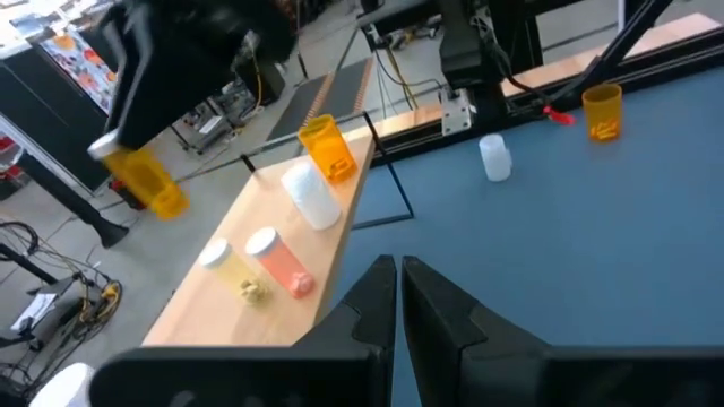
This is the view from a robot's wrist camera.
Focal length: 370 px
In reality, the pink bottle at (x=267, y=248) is two centimetres wide.
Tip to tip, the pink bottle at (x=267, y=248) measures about seven centimetres.
